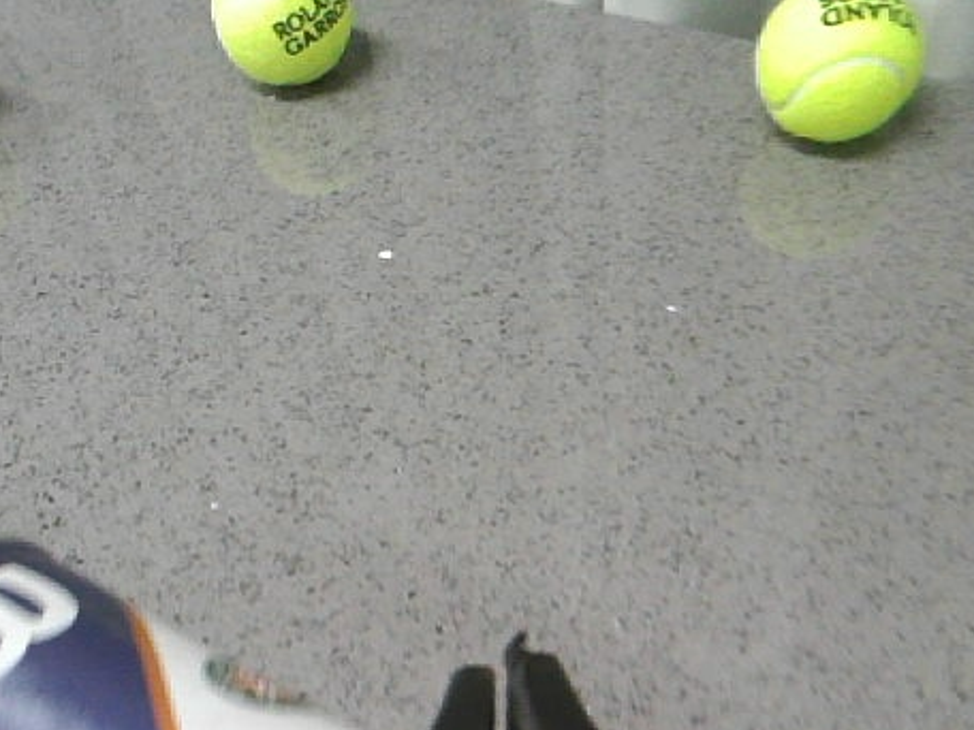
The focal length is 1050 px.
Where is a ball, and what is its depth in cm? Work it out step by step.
Location: (840, 48)
Edge pixels: (757, 58), (923, 58)
Size in the image = 923 - 757 = 166 px
Real size: about 6.8 cm
Depth = focal length * real size / size in the image = 1050 * 6.8 / 166 = 43.0 cm
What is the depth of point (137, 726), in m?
0.20
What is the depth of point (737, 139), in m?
0.49
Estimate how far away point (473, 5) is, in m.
0.58
